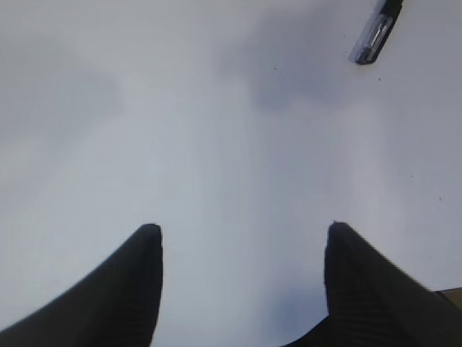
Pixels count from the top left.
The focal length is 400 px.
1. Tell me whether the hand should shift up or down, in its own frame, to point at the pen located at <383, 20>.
Up.
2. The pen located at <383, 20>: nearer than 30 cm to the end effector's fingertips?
Yes.
